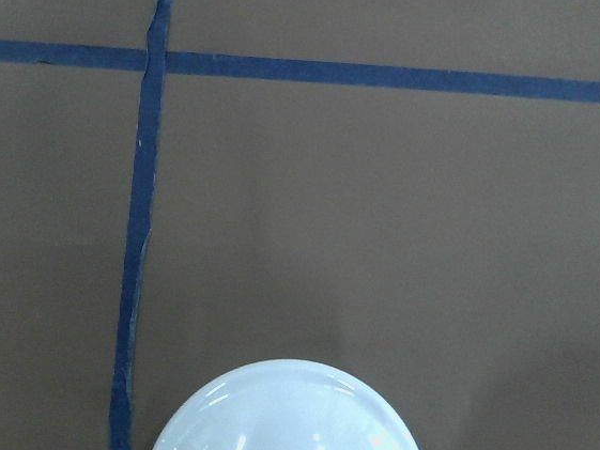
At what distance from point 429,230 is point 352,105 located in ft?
0.206

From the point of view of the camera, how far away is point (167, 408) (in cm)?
19.5

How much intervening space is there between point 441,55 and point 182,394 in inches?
7.12

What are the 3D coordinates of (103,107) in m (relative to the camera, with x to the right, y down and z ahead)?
(-0.084, -0.050, 0.211)

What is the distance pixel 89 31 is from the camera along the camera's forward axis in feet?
0.708

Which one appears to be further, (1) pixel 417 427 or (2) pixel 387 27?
(2) pixel 387 27

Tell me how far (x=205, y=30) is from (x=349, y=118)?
0.073 meters

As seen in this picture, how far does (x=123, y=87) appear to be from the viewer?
0.698 ft

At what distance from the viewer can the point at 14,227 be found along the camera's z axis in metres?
0.203

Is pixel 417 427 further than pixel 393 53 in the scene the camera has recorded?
No

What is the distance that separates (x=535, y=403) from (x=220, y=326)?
0.432 ft

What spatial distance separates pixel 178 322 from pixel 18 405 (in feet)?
0.232

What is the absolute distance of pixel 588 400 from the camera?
0.203m

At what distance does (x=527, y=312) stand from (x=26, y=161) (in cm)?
21.8

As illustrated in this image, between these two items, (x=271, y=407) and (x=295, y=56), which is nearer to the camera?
(x=271, y=407)

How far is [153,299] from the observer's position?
0.659ft

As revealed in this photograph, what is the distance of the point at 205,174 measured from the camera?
0.686 ft

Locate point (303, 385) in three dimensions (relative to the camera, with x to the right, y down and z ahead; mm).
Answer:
(1, 63, 193)

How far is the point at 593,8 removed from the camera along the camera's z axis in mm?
228

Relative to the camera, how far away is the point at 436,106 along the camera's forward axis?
218mm

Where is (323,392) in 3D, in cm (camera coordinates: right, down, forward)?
(0.9, 6.6, 19.3)
